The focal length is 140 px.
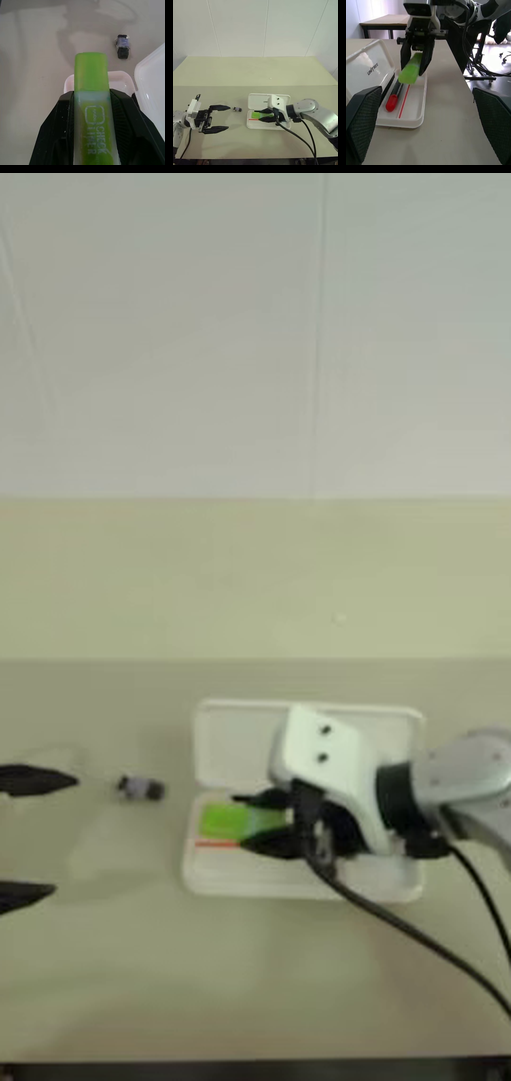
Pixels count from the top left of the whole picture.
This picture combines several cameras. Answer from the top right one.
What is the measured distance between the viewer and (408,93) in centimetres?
27.6

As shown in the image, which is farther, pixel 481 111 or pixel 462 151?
pixel 462 151

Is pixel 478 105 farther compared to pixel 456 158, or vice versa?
pixel 456 158

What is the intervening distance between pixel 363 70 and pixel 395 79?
10.4cm

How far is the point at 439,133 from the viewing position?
19.7 centimetres

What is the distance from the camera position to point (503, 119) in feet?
0.232

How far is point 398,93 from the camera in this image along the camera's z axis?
0.857 ft

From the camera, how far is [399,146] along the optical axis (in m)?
0.176

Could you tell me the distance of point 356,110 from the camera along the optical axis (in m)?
0.062

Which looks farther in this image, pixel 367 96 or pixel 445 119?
pixel 445 119

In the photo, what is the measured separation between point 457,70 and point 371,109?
34.7 centimetres

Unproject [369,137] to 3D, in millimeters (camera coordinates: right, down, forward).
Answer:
(-34, 32, 75)

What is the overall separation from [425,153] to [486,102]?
0.396ft

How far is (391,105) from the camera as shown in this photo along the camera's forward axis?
0.231m

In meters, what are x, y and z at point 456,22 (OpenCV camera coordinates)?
(0.081, -0.172, 0.394)

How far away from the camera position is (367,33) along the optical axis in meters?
1.138

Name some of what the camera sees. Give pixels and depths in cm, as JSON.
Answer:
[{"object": "pencil case", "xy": [363, 74], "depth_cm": 22.9}]

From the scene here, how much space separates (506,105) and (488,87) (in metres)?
1.723
